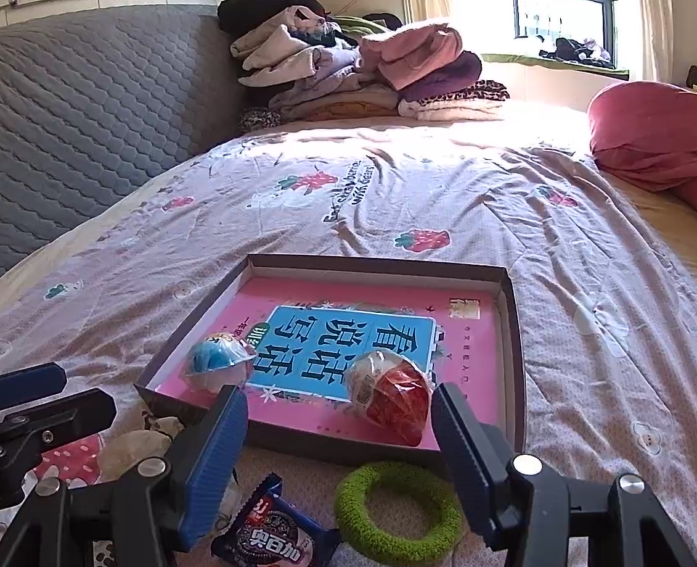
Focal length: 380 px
(1) Please report the distance between the lens and the blue egg toy located at [220, 359]. In cm, please.
Solution: 26.7
(2) please estimate depth for the blue snack packet located at [278, 538]
In cm, please.
Solution: 17.6
(3) Please identify which of the red egg toy located at [392, 396] and the pink book located at [469, 356] is nearest the camera.
Solution: red egg toy
(4) which is deeper the surface at [604, 465] or the shallow dark tray located at [513, 331]
Solution: shallow dark tray located at [513, 331]
(5) If I'm looking through this camera, how far away is the surface at [194, 73] in cm?
Solution: 109.1
(6) The green scrunchie located at [399, 504] or the surface at [253, 70], farther from camera?
Solution: surface at [253, 70]
(7) Length of the straight line joining the pink book located at [469, 356] and the red egg toy located at [392, 396] in cm?
Solution: 11.2
(8) Find the depth of the surface at [585, 16]. In cm, please.
Solution: 221.8
